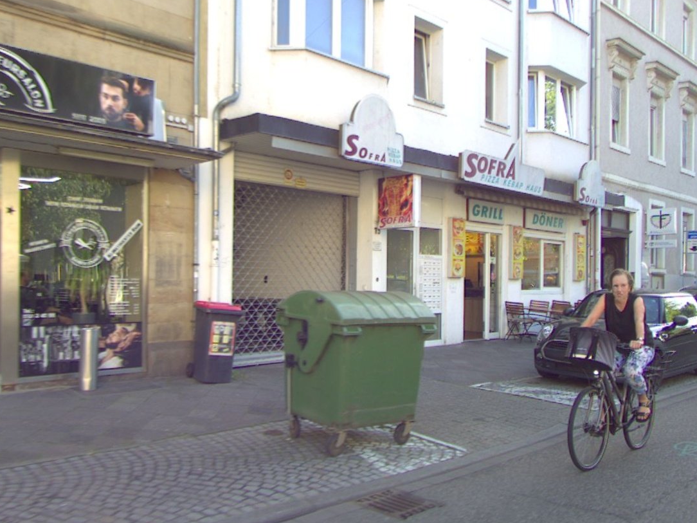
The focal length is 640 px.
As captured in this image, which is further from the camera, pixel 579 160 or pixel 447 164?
pixel 579 160

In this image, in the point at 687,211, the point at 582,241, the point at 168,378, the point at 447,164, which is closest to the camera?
the point at 168,378

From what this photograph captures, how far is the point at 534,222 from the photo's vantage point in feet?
52.9

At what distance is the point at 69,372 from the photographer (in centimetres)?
768

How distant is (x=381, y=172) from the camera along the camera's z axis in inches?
475

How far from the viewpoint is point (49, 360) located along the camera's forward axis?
24.7 ft

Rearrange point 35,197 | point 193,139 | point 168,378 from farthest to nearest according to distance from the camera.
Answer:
point 35,197 → point 193,139 → point 168,378

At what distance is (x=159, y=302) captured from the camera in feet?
28.3

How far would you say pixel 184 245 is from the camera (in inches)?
353

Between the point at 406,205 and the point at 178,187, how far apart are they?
4.27 meters

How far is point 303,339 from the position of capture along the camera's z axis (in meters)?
6.02

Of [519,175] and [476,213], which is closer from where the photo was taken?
[519,175]

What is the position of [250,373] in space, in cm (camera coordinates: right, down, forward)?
(-146, 159, 928)

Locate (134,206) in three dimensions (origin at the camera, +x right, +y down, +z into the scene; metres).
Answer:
(-3.04, -0.76, 8.80)

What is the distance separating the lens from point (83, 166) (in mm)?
7842

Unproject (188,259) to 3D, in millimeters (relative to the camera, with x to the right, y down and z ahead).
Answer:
(-2310, -32, 8977)

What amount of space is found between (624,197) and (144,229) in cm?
1331

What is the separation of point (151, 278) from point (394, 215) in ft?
15.7

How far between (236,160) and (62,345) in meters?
3.97

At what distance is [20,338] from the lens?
285 inches

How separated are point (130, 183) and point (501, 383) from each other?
6079 mm

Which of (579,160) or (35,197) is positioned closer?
(35,197)

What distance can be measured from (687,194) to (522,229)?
11.2 metres
